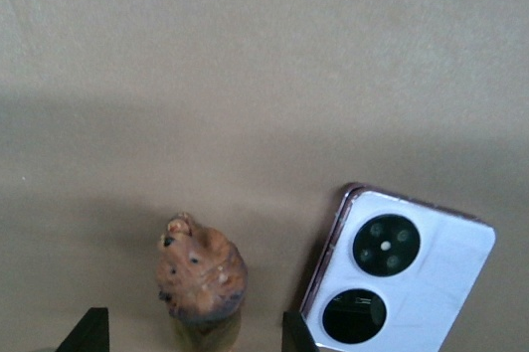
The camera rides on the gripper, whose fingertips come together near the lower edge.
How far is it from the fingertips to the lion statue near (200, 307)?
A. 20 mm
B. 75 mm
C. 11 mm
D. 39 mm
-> D. 39 mm
